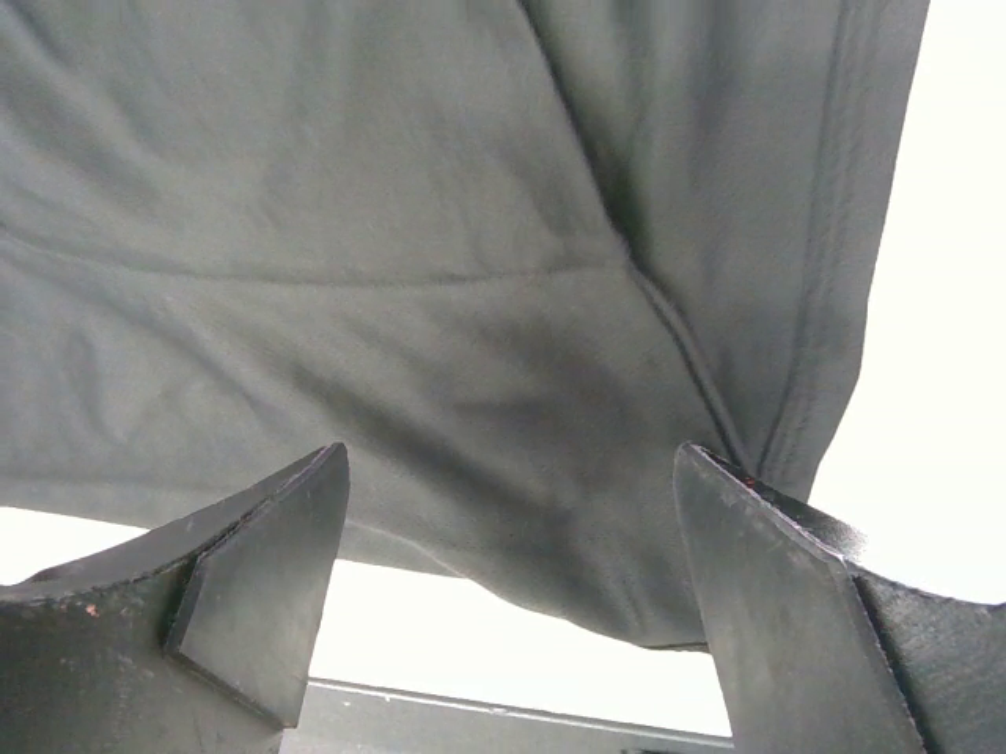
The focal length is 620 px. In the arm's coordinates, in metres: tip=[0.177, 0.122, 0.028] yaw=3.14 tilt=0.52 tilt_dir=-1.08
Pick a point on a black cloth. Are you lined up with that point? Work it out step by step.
Black cloth: at (508, 247)
Where the gripper would land: (533, 417)
Error right in the picture ≈ -0.006 m
Error up in the picture ≈ 0.046 m
Picture right, in the arm's axes = (cos(yaw), sin(yaw)) = (cos(3.14), sin(3.14)) = (-1.000, 0.002)
Picture up, in the arm's axes = (-sin(yaw), cos(yaw)) = (-0.002, -1.000)
Move = error right · picture right + error up · picture up = -0.006 · (-1.000, 0.002) + 0.046 · (-0.002, -1.000) = (0.006, -0.046) m
Target = tip + move = (0.177, 0.122) + (0.006, -0.046) = (0.183, 0.076) m
Distance to move = √(0.006² + (-0.046)²) = 0.046 m
Lined up (within 0.02 m)? 0.046 ≥ 0.02, so no
